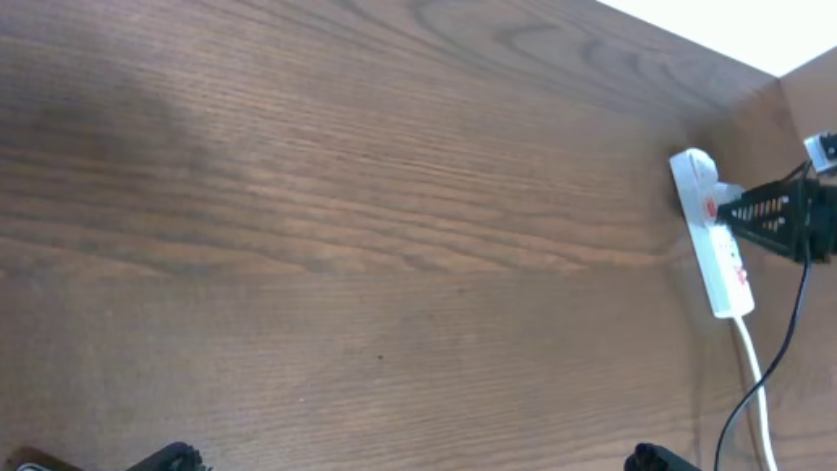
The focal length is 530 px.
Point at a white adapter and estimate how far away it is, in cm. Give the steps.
Position in the image: (703, 191)
Edges: (699, 150), (745, 313)
Apparent size = sqrt((745 - 699)^2 + (313 - 150)^2) = 169 px
Actual size: about 20.2 cm
Depth = focal length * actual size / apparent size = 530 * 20.2 / 169 = 63.3 cm
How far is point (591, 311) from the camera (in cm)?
49.7
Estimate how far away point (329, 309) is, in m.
0.35
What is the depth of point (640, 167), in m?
0.61
